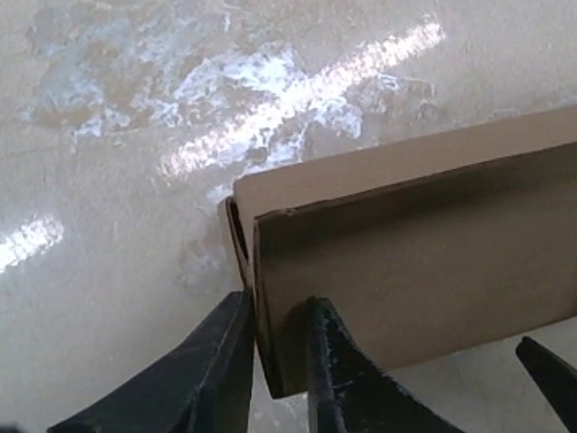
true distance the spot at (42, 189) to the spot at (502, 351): 7 inches
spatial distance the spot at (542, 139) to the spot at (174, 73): 6 inches
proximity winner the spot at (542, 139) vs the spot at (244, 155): The spot at (542, 139)
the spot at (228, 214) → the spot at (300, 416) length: 3 inches
